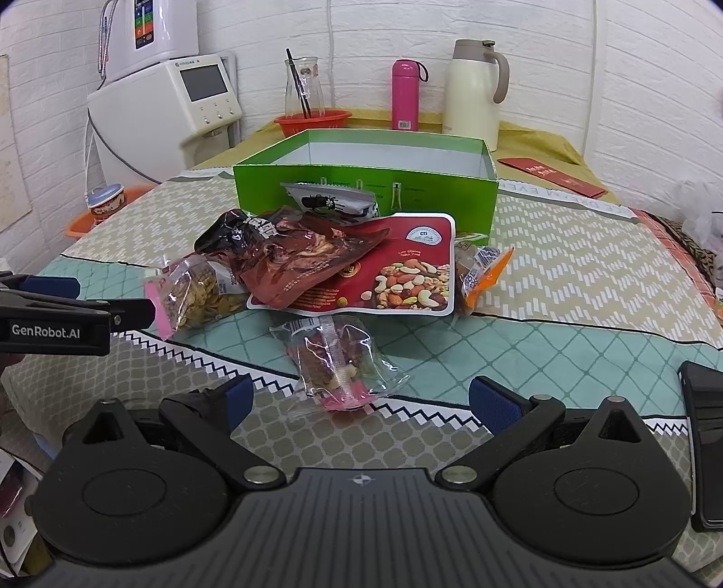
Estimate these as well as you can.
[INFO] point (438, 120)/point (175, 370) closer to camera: point (175, 370)
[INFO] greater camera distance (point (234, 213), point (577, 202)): point (577, 202)
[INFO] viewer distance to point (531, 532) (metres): 0.04
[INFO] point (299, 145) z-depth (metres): 0.48
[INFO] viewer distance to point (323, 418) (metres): 0.18
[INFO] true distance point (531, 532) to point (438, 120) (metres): 0.86
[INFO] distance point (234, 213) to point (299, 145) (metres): 0.27
